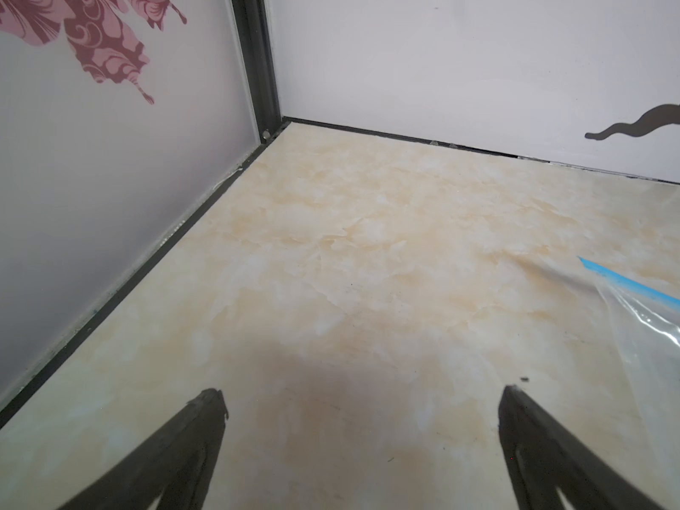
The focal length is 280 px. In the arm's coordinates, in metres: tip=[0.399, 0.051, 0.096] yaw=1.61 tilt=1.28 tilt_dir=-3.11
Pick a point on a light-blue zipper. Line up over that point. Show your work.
Light-blue zipper: pixel (660, 300)
Where the gripper would land: (350, 468)
Error right in the image ≈ 0.254 m
Error up in the image ≈ 0.103 m
Image right, in the arm's axes = (cos(yaw), sin(yaw)) = (cos(1.61), sin(1.61)) = (-0.039, 0.999)
Image up, in the arm's axes = (-sin(yaw), cos(yaw)) = (-0.999, -0.039)
Move = error right × image right + error up × image up = 0.254 × (-0.039, 0.999) + 0.103 × (-0.999, -0.039) = (-0.113, 0.250) m
Goal = tip + move = (0.399, 0.051) + (-0.113, 0.250) = (0.286, 0.301) m
Length of the move = √((-0.113)² + 0.250²) = 0.274 m
Lined up already (within 0.02 m)? 0.274 ≥ 0.02, so no
